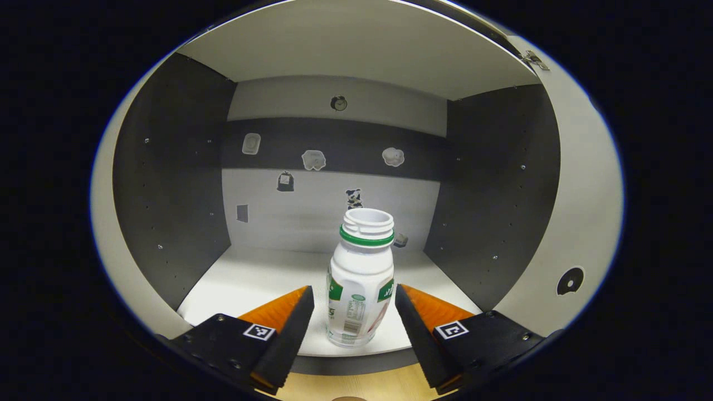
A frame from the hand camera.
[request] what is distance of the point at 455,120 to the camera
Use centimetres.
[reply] approx. 30.7cm
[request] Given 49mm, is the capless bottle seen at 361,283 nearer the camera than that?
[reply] no
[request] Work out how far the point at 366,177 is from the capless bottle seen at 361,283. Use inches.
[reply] approx. 10.8in
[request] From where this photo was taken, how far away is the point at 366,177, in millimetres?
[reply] approx. 355mm
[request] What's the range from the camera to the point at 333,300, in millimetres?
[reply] approx. 120mm
